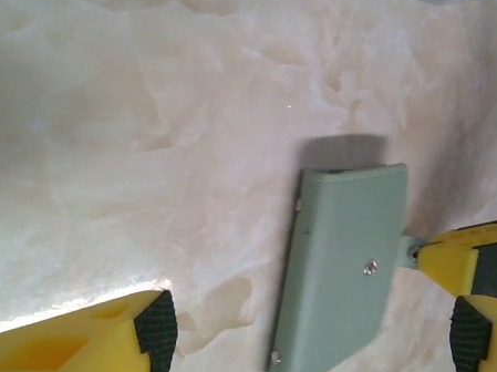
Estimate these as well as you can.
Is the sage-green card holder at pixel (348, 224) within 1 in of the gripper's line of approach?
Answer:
No
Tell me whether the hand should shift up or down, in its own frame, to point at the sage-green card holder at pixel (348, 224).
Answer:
Down
